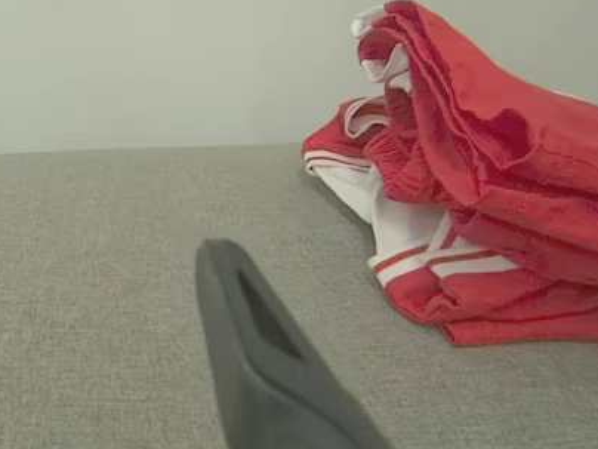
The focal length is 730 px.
I need to know: is the spot at (450, 417) nearer the camera than the spot at (404, 42) is? Yes
quick q: the spot at (418, 374) farther from cam than the spot at (130, 61)? No
Please report the distance between the lens and the spot at (88, 233). I need it in centimeters. 34.7 cm
Please report the distance between the lens and the spot at (542, 209). I need it in centimeters. 29.0 cm
